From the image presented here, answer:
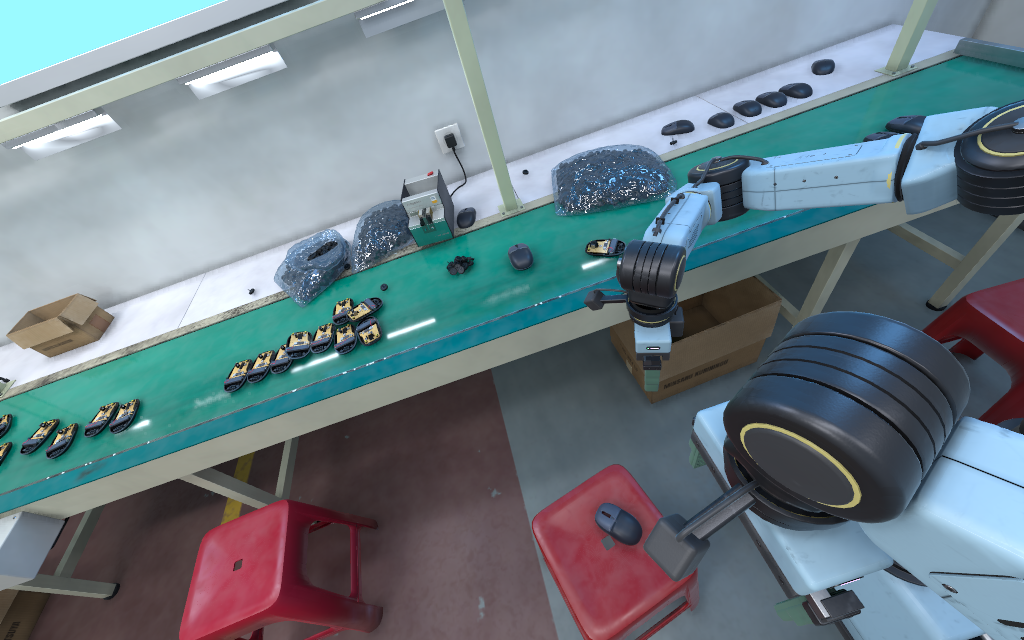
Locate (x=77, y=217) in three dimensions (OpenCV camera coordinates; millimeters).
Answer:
(-1424, -336, 1253)

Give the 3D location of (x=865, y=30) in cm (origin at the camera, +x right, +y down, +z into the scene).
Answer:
(132.3, -108.3, 143.0)

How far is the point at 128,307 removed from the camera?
1456 millimetres

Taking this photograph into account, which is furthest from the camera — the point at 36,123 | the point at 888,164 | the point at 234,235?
the point at 234,235

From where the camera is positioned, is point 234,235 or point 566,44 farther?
point 234,235

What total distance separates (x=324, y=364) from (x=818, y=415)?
105.1cm

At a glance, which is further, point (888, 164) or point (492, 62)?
point (492, 62)

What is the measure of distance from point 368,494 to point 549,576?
778mm

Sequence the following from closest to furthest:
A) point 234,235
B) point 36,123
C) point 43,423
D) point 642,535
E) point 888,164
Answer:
point 888,164, point 642,535, point 36,123, point 43,423, point 234,235

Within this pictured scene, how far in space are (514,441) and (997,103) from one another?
174.7cm

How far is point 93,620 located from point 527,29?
267.2 centimetres

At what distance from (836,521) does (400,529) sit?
1.517 meters

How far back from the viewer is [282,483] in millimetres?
1415

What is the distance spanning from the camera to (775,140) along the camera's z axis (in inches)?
45.29

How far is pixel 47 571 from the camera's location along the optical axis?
65.83 inches

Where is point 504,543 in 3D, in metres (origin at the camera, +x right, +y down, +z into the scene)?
(-0.026, 0.765, 1.308)

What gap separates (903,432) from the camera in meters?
0.140

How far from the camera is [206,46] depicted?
94.8 centimetres

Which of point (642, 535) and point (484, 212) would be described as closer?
point (642, 535)

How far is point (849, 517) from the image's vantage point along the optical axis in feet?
0.525

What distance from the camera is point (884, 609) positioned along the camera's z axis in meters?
0.782

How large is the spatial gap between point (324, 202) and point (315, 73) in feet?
1.370

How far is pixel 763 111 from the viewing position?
49.75 inches
